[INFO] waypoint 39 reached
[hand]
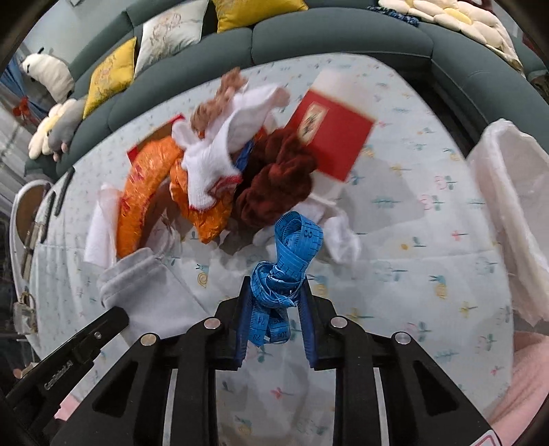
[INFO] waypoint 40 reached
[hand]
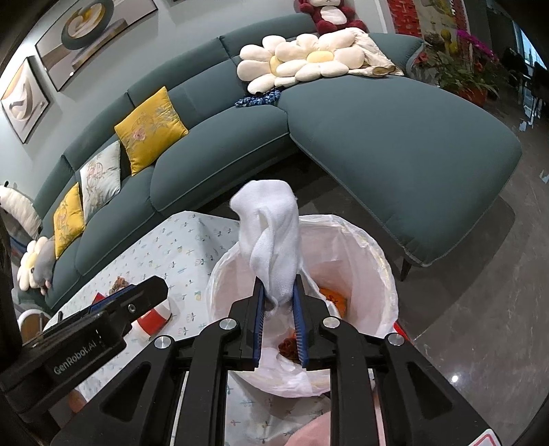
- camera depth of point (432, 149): 41.1 cm
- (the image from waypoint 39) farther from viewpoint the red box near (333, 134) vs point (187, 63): point (187, 63)
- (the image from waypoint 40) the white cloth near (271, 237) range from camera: 10.7 cm
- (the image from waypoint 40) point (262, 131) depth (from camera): 81.6 cm
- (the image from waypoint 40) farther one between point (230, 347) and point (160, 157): point (160, 157)
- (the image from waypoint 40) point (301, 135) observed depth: 72.4 cm
